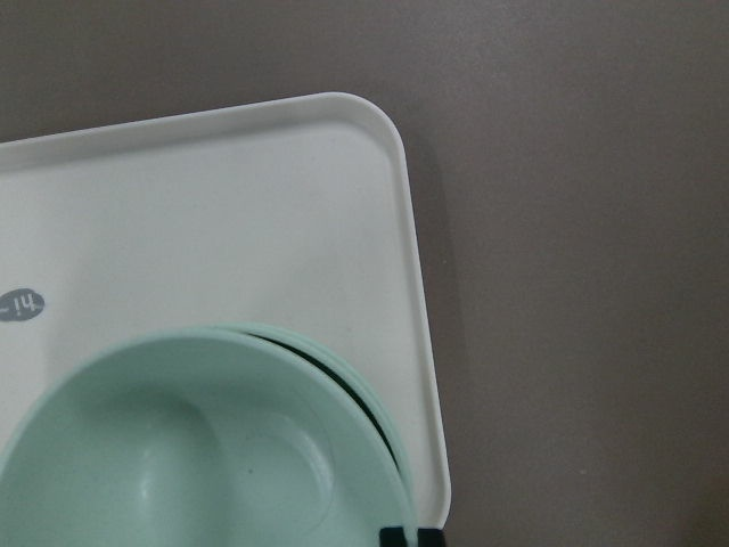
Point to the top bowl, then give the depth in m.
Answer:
(205, 455), 0.215 m
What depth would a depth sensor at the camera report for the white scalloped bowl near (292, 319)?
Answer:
I can't find the white scalloped bowl in this picture.
